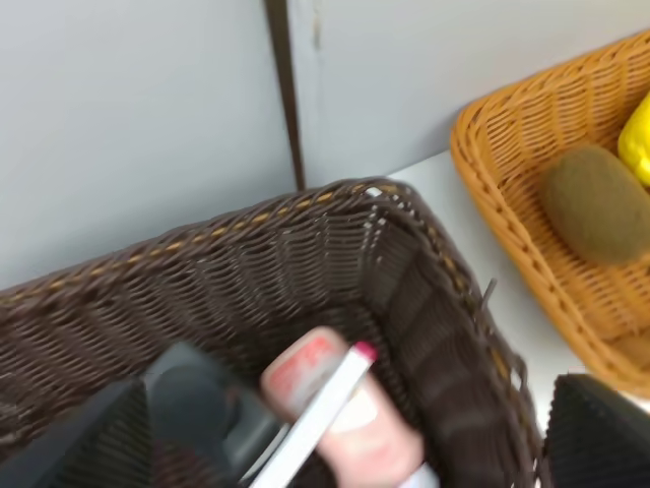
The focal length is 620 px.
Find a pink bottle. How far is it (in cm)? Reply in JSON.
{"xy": [374, 443], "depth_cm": 32.4}
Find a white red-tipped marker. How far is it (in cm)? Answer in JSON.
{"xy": [320, 412], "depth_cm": 31.7}
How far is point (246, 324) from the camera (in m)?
0.38
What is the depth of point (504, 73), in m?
0.37
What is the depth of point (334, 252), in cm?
35.2
